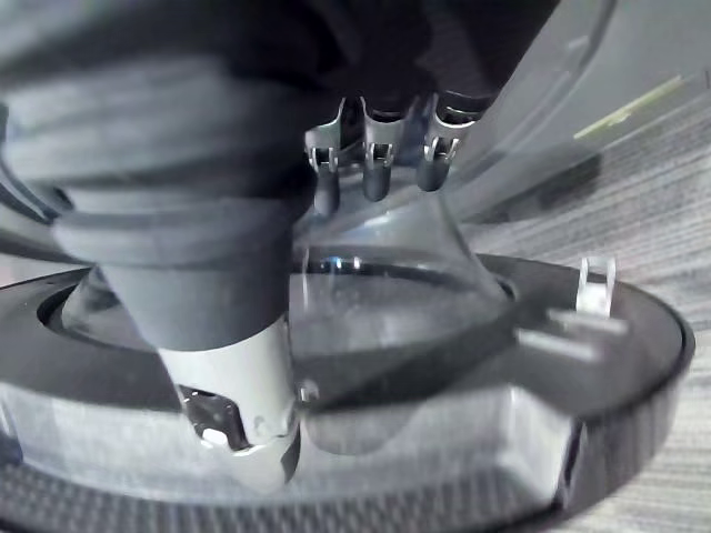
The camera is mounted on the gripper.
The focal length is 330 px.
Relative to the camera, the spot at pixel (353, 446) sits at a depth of 77 mm.
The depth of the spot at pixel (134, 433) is 107 mm.
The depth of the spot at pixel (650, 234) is 439 mm.
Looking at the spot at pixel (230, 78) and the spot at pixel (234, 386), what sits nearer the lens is the spot at pixel (230, 78).
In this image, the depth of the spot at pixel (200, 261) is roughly 52 mm.
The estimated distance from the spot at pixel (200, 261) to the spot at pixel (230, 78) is 26 mm.
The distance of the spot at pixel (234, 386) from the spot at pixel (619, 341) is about 91 mm.
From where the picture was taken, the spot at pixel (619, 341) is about 83 mm away.
